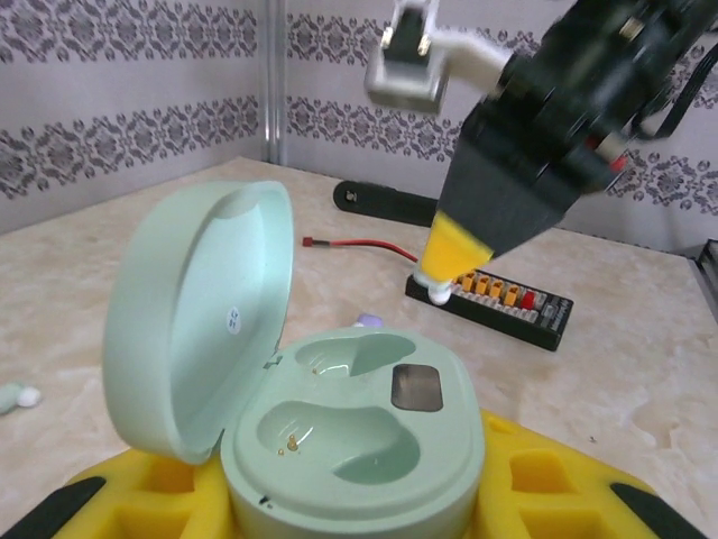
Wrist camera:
what is distance of the mint charging case at <353, 439> to the camera
[centimetres] roughly 6.9cm
Between the lid at <196, 320> and the mint charging case at <353, 439>, how far is it? [centimetres] roughly 3.1cm
Estimate depth: the lid at <196, 320>. [centimetres] roughly 7.1cm
